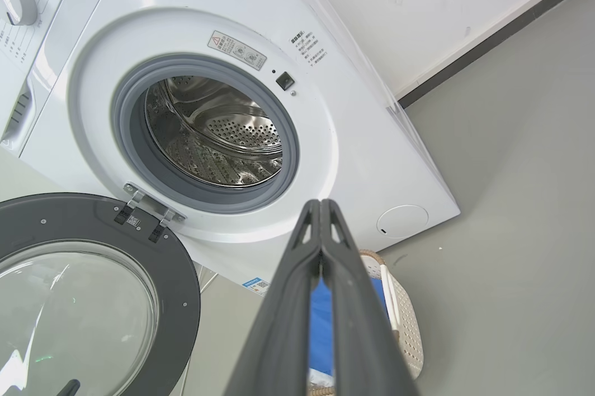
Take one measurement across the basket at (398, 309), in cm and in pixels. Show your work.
True span ~ 22.0 cm
Edges: (374, 252), (422, 366)
Apparent span = sqrt((422 - 374)**2 + (366 - 252)**2) = 124 px
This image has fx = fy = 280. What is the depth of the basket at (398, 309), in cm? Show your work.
Distance = focal length * true span / apparent span = 280 * 22.0 / 124 = 49.7 cm
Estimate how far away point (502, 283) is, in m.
0.51
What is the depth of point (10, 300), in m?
0.43
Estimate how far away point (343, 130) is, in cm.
47.3
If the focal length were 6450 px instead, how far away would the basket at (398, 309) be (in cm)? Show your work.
Distance = focal length * true span / apparent span = 6450 * 22.0 / 124 = 1144.4 cm
